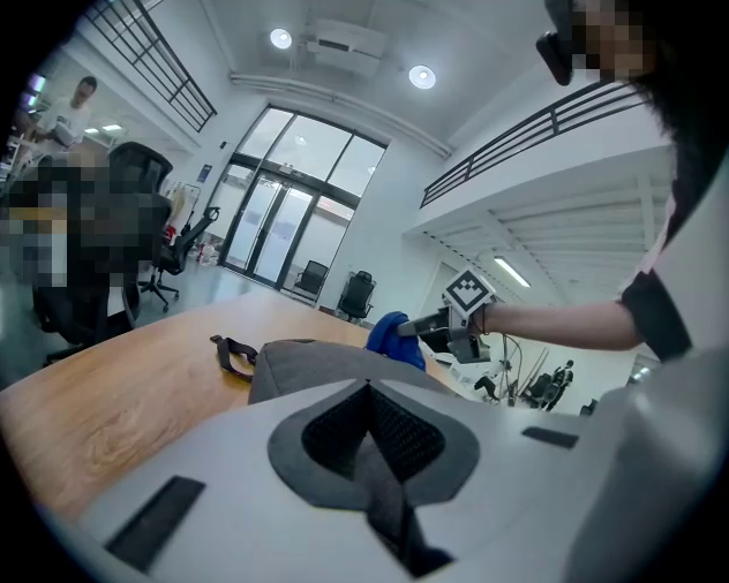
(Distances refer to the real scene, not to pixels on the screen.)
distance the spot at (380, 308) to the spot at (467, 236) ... 241 cm.
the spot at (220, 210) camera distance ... 331 cm.
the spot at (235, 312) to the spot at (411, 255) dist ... 390 cm.
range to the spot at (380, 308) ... 397 cm.
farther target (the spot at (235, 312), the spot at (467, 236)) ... The spot at (467, 236).
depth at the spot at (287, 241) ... 372 cm.
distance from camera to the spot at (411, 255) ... 396 cm.
